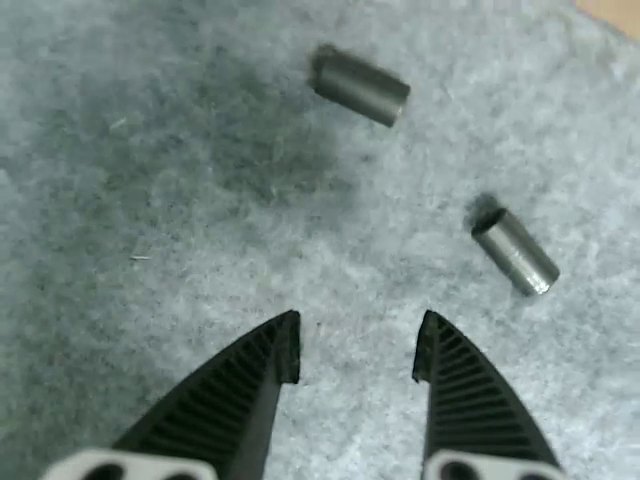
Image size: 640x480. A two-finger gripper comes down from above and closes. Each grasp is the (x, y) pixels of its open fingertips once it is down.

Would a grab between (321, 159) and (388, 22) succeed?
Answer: Yes

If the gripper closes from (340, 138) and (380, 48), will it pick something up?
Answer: Yes

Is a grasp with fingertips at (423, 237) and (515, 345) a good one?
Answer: No

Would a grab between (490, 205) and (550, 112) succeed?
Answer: No

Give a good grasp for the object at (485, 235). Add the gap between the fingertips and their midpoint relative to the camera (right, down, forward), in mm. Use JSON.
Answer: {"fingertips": [[477, 286], [546, 220]], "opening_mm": 40, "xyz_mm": [74, 5, 186]}

